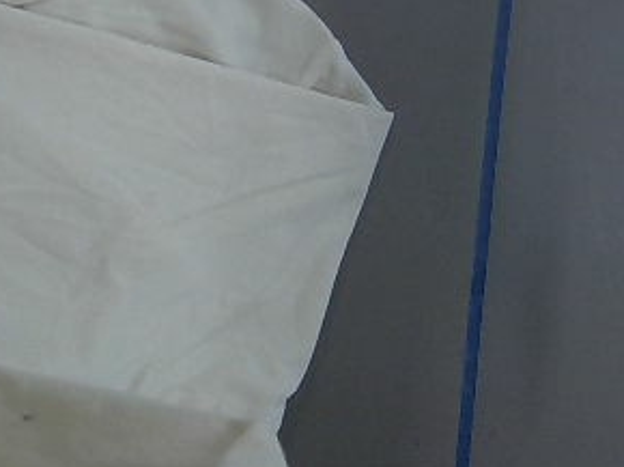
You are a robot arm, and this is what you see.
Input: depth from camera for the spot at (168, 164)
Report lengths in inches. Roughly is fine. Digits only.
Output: 15
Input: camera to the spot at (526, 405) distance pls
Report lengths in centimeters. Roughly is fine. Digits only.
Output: 55
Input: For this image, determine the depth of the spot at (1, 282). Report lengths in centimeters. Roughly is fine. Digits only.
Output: 34
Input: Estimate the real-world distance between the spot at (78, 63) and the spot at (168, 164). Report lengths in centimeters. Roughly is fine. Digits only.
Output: 5
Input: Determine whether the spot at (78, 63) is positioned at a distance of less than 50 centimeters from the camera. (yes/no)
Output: Yes.
